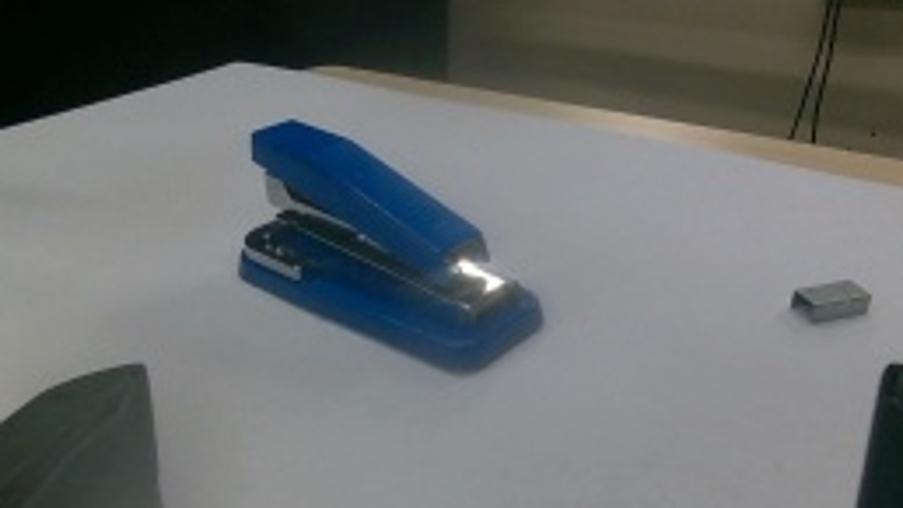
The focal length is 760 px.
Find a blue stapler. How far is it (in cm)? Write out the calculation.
Pixel: (362, 254)
Endpoints: (352, 329), (414, 188)
Apparent size = sqrt((414 - 352)^2 + (329 - 188)^2) = 154 px
Actual size: about 5.7 cm
Depth = focal length * actual size / apparent size = 760 * 5.7 / 154 = 28.1 cm
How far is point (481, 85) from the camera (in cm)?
168.7
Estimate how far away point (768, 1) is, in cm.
133.2
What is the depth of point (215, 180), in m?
0.433
